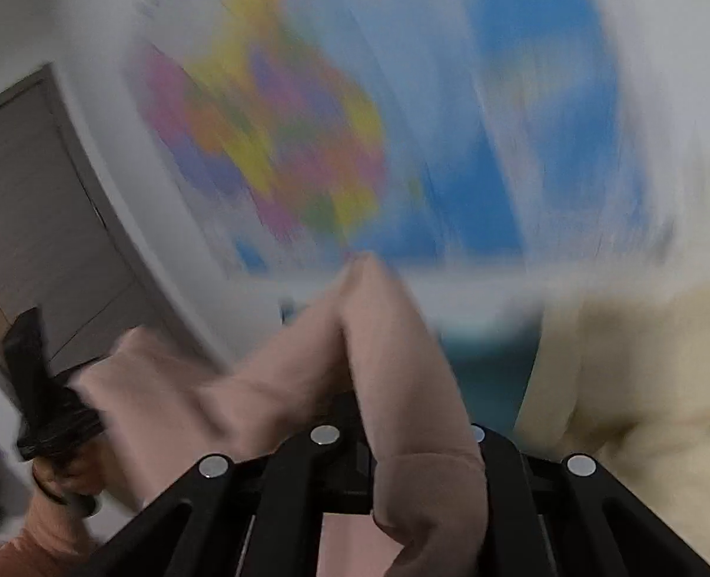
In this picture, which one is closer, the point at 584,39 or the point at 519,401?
the point at 584,39

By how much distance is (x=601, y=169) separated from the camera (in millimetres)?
258

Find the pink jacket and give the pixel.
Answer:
[409,365]

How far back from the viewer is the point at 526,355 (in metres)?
0.44

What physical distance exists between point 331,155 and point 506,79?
10.40 inches

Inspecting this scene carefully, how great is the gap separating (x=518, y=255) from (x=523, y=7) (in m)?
0.26

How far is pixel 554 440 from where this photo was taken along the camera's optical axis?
0.905 feet

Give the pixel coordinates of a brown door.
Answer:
(32, 224)

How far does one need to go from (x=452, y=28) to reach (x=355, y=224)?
1.032ft

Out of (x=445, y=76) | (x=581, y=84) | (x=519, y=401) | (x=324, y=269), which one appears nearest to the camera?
(x=581, y=84)

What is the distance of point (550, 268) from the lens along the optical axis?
0.36m

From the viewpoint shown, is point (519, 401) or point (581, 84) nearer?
point (581, 84)

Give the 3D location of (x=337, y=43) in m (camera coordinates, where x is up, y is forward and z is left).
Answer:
(0.278, 0.350, 0.026)

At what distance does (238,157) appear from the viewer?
2.026 feet

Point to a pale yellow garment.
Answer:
(703, 413)

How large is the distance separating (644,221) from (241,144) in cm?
60.7

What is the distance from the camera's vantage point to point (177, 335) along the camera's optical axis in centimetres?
152.2

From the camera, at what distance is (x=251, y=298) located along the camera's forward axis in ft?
3.22

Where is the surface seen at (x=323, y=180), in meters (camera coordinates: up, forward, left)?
(0.156, 0.515, 0.047)

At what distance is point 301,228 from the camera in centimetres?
62.6
